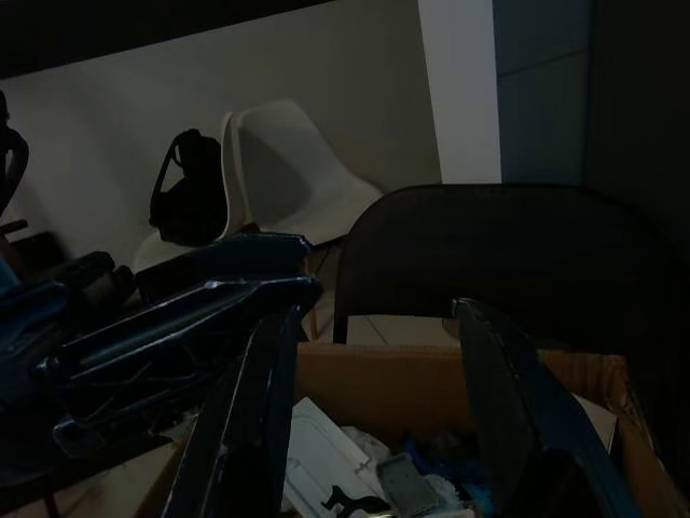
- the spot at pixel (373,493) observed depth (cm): 44.8
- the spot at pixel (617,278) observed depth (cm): 42.9
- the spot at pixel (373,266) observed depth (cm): 56.8
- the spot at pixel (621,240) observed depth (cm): 42.9
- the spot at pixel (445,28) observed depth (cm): 50.7
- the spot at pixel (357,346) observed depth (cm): 50.4
